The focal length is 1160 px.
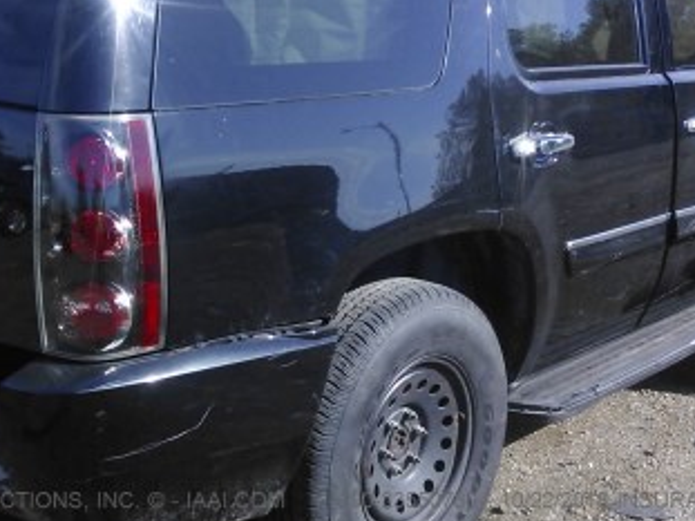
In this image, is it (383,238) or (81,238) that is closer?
(81,238)

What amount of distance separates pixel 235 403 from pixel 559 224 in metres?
1.36

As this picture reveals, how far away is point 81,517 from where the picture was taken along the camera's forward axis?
8.49 ft

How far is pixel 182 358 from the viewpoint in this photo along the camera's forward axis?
8.51 ft

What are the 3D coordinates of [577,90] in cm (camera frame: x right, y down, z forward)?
(72, -53, 363)

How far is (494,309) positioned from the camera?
3669 millimetres

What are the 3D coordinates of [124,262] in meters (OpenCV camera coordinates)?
(-0.48, 0.00, 2.48)

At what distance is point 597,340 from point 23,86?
95.1 inches

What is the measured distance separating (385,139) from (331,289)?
0.41 m

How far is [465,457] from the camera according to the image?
3.44 metres

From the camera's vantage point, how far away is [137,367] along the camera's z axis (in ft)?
8.31

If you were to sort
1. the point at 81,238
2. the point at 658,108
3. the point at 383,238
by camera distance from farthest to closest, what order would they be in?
the point at 658,108
the point at 383,238
the point at 81,238

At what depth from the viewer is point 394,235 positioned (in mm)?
2993

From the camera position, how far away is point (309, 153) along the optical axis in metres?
2.76

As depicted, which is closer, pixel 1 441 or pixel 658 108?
pixel 1 441

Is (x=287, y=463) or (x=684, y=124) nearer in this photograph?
(x=287, y=463)

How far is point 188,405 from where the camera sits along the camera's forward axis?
8.53 ft

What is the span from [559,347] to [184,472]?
167cm

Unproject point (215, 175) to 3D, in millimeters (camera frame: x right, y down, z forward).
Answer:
(-296, -191, 2587)

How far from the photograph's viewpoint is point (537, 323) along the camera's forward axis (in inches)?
144

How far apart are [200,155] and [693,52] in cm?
243

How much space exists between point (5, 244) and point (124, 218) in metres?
0.29

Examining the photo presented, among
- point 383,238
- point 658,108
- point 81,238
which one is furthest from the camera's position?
point 658,108
